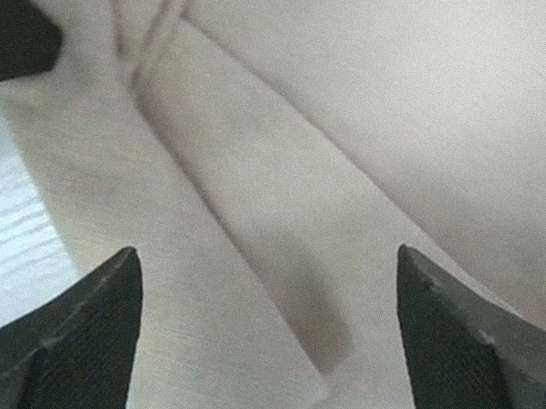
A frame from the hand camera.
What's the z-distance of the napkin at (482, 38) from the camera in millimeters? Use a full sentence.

The scene depth at the napkin at (482, 38) is 188 mm.

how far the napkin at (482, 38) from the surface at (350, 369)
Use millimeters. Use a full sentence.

From the napkin at (482, 38) to the surface at (350, 369) it is 113 mm.

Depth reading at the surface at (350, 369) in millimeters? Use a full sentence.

By my estimate, the surface at (350, 369) is 222 mm from the camera.

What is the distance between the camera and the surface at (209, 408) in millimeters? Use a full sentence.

The camera is separated from the surface at (209, 408) by 203 mm.

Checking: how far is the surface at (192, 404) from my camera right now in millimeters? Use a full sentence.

The scene depth at the surface at (192, 404) is 203 mm.

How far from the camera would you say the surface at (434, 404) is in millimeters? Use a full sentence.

The scene depth at the surface at (434, 404) is 120 mm.

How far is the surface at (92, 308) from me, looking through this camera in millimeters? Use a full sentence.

The camera is separated from the surface at (92, 308) by 113 mm.

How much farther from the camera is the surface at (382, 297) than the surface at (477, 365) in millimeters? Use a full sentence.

Relative to the surface at (477, 365), the surface at (382, 297) is further back by 119 mm.

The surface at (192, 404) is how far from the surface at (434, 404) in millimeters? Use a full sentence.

The segment joining the surface at (434, 404) and the surface at (192, 404) has a length of 102 mm.

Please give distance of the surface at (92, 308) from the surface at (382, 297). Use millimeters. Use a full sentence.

The distance from the surface at (92, 308) to the surface at (382, 297) is 120 mm.

